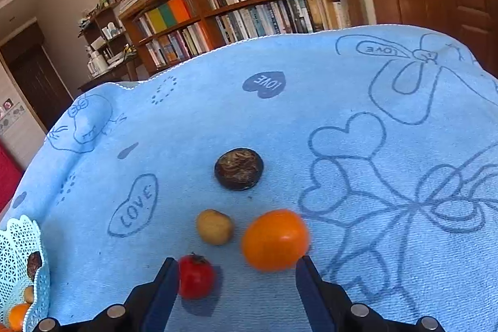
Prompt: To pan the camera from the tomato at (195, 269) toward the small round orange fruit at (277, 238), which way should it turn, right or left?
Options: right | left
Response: right

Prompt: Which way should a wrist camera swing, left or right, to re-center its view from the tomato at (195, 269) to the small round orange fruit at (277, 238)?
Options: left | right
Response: right

